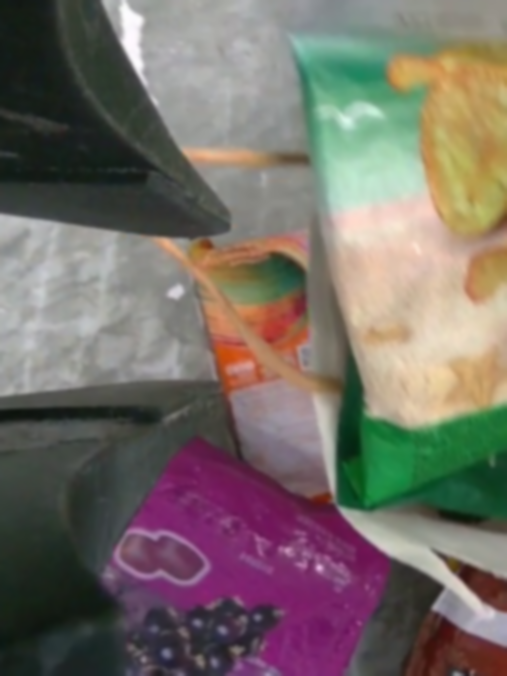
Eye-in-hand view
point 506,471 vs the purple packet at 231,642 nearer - point 506,471
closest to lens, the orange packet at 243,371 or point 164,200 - point 164,200
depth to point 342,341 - 0.204m
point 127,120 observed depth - 0.090m
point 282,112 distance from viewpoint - 0.360m
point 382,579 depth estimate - 0.298m
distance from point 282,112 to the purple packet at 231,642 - 0.260m
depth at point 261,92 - 0.359m
